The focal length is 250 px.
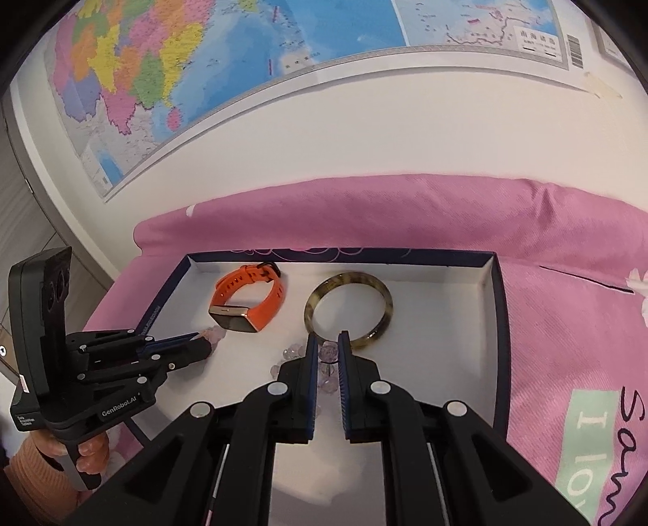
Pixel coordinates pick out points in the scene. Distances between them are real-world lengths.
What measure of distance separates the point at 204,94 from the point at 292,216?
17.9 centimetres

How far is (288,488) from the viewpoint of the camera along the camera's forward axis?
0.105 metres

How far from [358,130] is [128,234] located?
28.63 inches

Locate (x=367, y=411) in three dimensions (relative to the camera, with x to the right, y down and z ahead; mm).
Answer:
(13, 39, 66)

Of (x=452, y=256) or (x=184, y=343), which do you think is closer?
(x=452, y=256)

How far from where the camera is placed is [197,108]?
207 millimetres

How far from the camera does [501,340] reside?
0.335 ft

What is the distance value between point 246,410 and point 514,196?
0.227 m

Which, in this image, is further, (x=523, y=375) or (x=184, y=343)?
(x=184, y=343)

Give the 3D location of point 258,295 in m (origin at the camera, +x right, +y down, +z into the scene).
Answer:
(-0.058, 0.014, 0.212)

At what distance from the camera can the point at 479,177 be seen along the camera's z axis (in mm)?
169

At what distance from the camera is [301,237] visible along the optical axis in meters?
0.273

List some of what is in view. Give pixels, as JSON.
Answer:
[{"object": "tortoiseshell bangle", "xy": [348, 309]}, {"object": "orange smartwatch", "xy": [251, 304]}, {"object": "clear bead bracelet", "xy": [328, 352]}]

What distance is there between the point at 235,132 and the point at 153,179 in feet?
0.756

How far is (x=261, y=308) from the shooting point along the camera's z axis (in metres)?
0.179

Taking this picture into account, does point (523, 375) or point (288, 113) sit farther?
point (288, 113)

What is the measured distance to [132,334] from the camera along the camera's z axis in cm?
16.6

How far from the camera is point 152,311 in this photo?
21.7 centimetres
